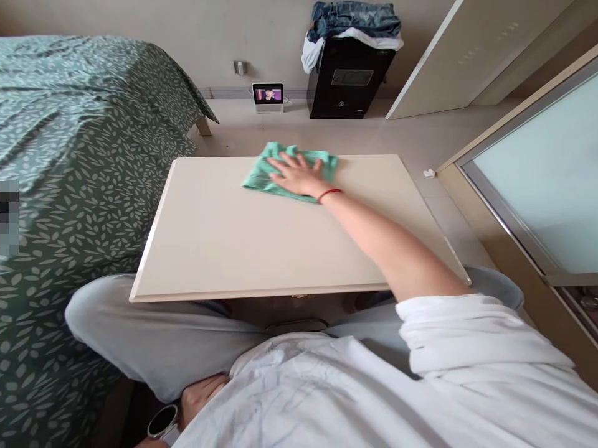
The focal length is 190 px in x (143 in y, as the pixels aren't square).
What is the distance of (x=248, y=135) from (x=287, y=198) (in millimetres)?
1199

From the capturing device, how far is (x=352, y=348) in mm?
333

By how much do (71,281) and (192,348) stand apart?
0.290m

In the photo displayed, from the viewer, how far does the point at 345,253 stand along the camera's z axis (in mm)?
365

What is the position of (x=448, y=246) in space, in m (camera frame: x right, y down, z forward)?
(0.274, 0.056, 0.380)

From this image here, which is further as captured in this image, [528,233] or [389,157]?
[528,233]

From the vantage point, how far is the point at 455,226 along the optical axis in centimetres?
124.5

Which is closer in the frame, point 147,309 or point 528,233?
point 147,309

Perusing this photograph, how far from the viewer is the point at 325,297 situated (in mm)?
904

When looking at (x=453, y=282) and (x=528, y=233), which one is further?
(x=528, y=233)

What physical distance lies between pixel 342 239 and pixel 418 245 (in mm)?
135

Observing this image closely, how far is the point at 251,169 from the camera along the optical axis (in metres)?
0.416

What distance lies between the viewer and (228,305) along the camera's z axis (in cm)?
67.1

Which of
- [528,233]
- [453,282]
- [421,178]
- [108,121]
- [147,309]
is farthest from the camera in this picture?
[421,178]

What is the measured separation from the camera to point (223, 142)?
3.956ft

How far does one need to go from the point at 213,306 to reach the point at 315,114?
1629 mm

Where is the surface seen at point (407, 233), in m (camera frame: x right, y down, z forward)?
(0.141, 0.016, 0.266)

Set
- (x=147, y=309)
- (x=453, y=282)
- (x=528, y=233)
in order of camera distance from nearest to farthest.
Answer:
(x=453, y=282), (x=147, y=309), (x=528, y=233)

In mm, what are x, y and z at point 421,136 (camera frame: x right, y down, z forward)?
(1030, -990, 1753)

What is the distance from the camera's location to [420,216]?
405mm

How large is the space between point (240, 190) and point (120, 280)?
0.979ft

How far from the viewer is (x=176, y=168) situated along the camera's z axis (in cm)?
41.1

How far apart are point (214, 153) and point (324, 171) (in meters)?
1.125
